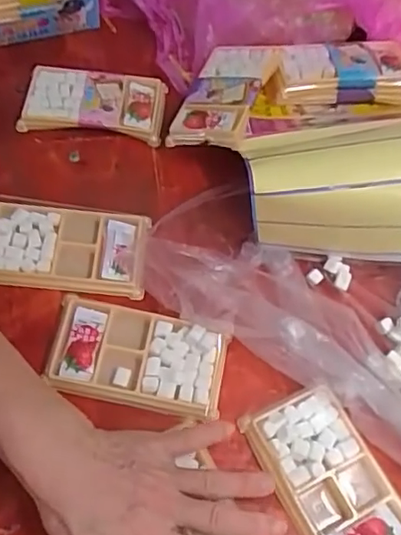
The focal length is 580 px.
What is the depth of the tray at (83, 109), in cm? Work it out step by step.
Edge pixels: (25, 97), (163, 113)
Physical size ≈ 13.7 cm
Size in pixels = sqrt((163 - 25)^2 + (113 - 97)^2) = 139 px
Depth = focal length * physical size / size in pixels = 580 * 13.7 / 139 = 57.2 cm
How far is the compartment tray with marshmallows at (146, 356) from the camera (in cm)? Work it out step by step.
Edge pixels: (53, 340), (222, 379)
Physical size ≈ 13.6 cm
Size in pixels = sqrt((222 - 53)^2 + (379 - 340)^2) = 173 px
Depth = focal length * physical size / size in pixels = 580 * 13.6 / 173 = 45.6 cm
